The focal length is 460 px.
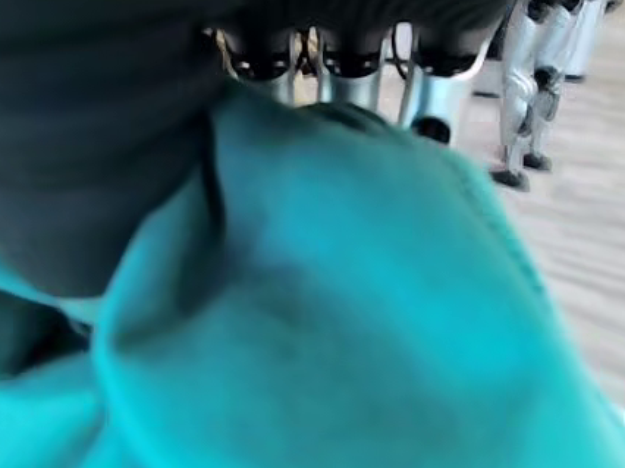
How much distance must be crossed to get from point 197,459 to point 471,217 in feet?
0.183

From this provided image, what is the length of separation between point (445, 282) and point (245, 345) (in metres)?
0.032

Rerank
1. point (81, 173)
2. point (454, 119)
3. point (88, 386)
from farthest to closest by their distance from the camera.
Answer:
point (454, 119)
point (88, 386)
point (81, 173)

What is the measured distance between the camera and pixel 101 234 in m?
0.067

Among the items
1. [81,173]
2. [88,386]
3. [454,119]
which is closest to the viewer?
[81,173]

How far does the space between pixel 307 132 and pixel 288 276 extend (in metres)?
0.023

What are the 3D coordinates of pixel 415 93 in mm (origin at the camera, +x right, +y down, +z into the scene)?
(23, -31, 103)

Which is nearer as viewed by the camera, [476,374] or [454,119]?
[476,374]

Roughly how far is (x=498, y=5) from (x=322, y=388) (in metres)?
0.068

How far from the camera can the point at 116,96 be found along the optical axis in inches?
2.13

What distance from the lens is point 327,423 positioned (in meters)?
0.066

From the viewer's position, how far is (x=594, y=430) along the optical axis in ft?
0.248

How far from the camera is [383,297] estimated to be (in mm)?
71

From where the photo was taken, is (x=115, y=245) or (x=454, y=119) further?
(x=454, y=119)

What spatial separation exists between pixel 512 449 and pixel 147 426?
5.3 centimetres

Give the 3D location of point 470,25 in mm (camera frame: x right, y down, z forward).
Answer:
(27, -36, 82)

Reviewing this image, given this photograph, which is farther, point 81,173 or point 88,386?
point 88,386

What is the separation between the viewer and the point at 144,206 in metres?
0.066

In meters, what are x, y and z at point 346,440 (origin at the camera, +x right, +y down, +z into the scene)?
(0.005, 0.029, 0.066)

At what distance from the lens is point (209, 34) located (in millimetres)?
62

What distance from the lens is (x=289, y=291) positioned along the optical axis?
0.228ft

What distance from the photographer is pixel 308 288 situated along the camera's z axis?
0.229 feet

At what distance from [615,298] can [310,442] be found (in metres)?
1.137
